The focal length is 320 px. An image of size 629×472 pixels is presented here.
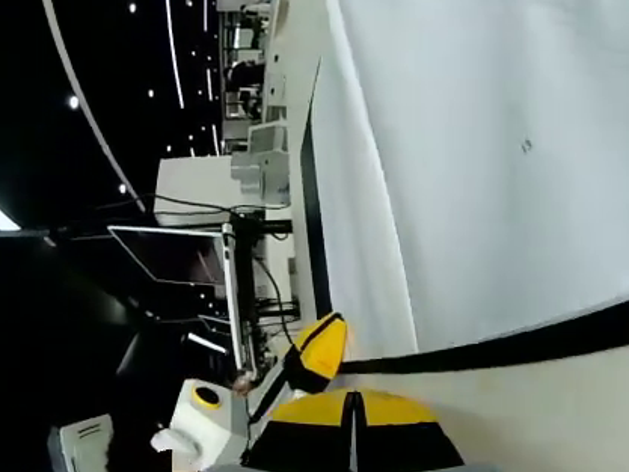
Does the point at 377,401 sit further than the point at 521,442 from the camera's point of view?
Yes

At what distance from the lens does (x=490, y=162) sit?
0.070 metres

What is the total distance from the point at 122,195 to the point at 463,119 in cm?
439.6

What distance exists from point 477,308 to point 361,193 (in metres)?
0.117

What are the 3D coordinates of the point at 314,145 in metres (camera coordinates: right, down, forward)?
(-0.001, -0.109, 0.375)

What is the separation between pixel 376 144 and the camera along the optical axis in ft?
0.495

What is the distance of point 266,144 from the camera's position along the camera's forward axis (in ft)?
10.713

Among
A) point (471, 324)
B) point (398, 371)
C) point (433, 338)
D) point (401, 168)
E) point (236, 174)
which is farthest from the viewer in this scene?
point (236, 174)

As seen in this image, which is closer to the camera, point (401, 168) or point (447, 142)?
point (447, 142)

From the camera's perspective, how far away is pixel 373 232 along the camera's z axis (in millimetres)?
167

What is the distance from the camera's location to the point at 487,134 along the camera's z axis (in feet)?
0.229

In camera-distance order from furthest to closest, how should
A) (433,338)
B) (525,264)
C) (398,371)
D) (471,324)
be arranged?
(398,371)
(433,338)
(471,324)
(525,264)

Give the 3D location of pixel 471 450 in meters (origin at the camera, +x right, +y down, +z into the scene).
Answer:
(0.057, 0.080, 0.088)

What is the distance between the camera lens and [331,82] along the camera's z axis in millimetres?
263

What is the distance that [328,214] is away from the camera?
11.96 inches

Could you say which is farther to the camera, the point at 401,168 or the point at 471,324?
the point at 401,168

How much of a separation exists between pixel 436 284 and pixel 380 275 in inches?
2.29

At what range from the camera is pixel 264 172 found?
373.8cm

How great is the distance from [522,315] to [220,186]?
453.7 centimetres

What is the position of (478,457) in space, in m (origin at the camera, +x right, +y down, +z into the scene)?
(0.058, 0.081, 0.083)

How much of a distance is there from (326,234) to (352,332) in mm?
114

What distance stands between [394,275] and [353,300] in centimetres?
8.6

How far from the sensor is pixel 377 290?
16.5 cm
